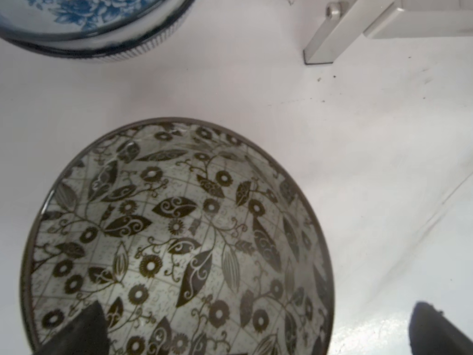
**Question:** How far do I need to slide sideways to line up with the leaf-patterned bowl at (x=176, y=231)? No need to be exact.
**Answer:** Around 4 centimeters left.

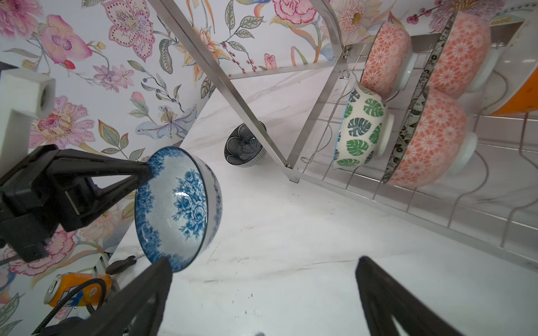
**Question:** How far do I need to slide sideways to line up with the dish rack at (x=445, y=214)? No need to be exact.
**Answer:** Around 24 centimeters right.

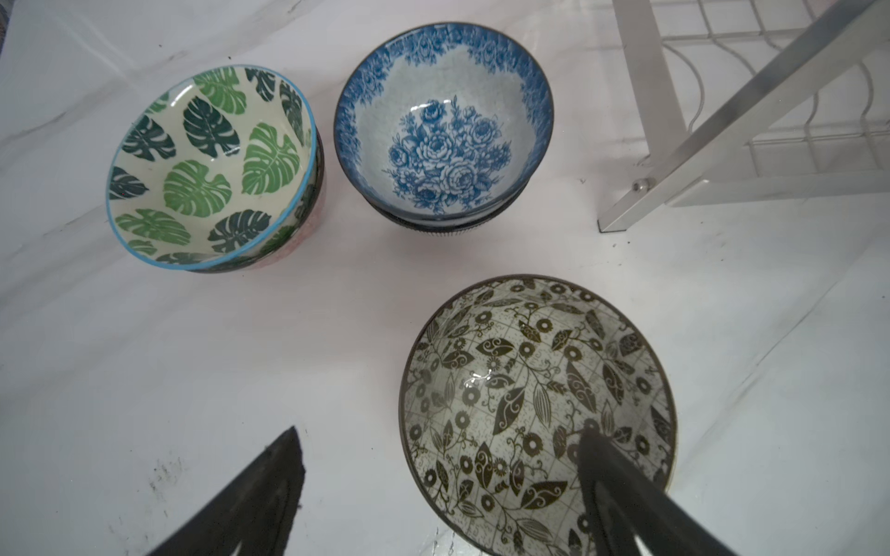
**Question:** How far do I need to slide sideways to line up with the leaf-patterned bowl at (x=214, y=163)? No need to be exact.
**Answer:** Around 15 centimeters left.

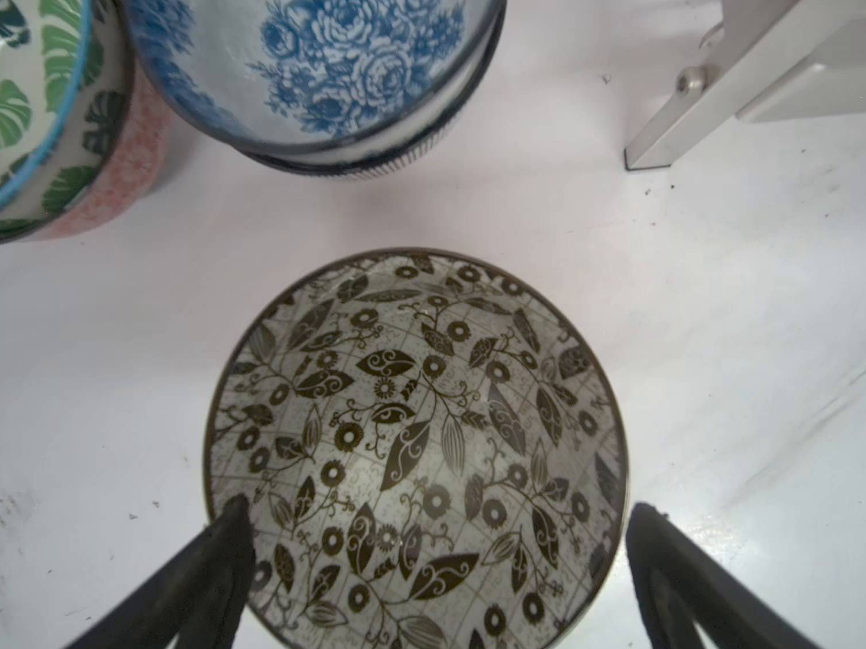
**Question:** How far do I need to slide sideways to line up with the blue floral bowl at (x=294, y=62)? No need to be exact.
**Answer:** Around 6 centimeters left.

